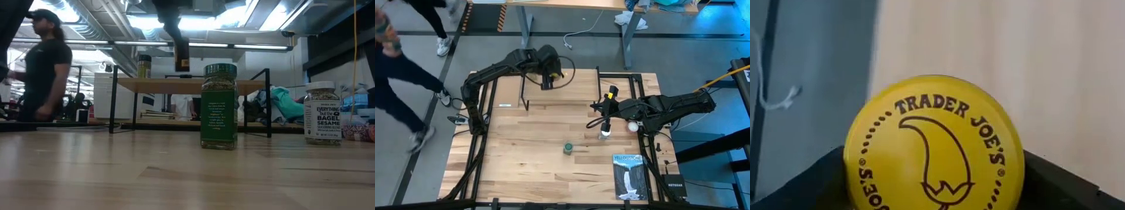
Quick one: depth of point [884, 181]? I need it in metres.
0.08m
Is point [796, 50] at less than 3.2m from the camera?
yes
Roughly how far is point [789, 46] from the yellow lid located at [934, 164] in the actual scene? I need it in metres.
1.58m
Which sits further from the lens, point [758, 112] or the yellow lid located at [934, 164]?
point [758, 112]
Quick one: depth of point [789, 46]? I need it in metres.
1.47m
